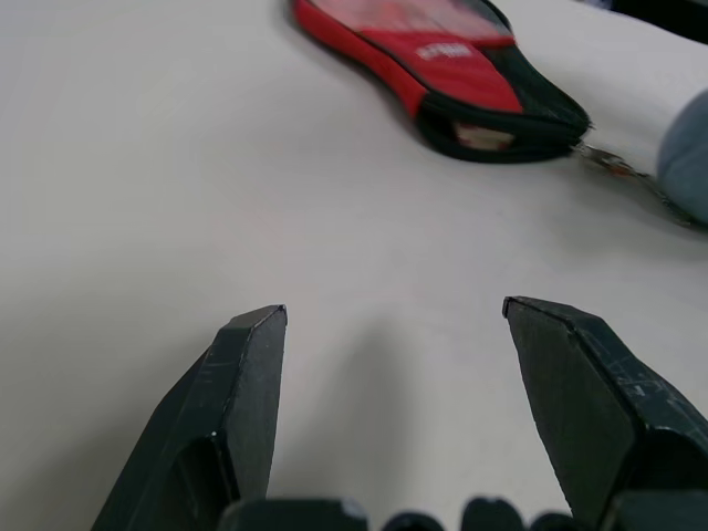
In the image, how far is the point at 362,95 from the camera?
249 mm

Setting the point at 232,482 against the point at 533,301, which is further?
the point at 533,301

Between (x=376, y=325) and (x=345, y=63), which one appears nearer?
(x=376, y=325)

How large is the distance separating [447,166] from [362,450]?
0.151 m

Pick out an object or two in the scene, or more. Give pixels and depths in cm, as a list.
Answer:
- case (464,66): 24.9 cm

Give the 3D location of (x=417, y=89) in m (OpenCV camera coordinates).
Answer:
(0.033, -0.091, 0.221)

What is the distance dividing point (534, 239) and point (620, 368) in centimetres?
13.5

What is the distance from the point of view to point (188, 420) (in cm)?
6.2

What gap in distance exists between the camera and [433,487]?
114 mm

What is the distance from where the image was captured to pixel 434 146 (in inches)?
8.93

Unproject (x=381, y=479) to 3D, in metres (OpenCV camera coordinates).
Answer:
(0.007, 0.055, 0.113)

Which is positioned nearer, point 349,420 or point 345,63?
point 349,420

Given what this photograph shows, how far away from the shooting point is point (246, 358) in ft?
0.236

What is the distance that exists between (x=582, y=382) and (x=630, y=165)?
0.735ft

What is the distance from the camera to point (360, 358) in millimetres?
135

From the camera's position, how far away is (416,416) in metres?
0.127

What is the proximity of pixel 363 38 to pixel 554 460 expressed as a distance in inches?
9.43

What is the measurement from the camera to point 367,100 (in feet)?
0.807
